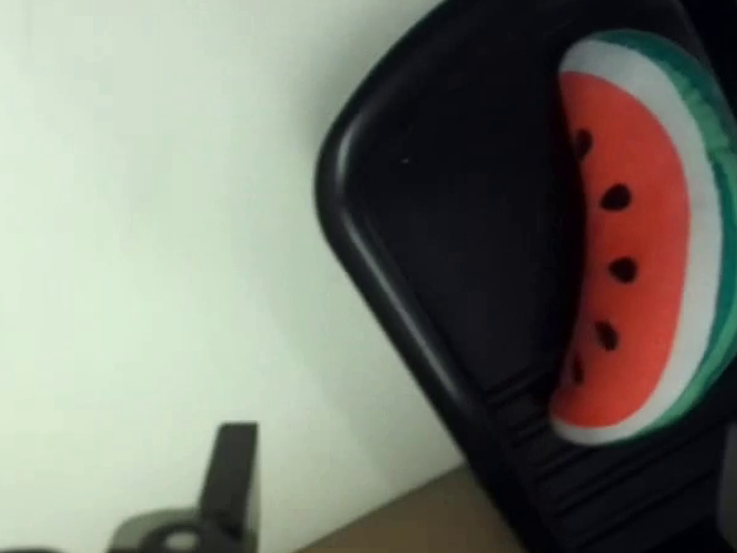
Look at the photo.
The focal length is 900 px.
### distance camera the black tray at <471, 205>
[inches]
12.1 inches

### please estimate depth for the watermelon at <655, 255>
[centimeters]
28.3 centimeters

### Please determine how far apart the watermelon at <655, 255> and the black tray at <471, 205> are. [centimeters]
6.1 centimeters

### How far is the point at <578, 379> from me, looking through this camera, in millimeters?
311 millimeters

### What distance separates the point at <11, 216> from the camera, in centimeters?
29.1 centimeters

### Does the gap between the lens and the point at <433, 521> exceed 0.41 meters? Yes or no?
no

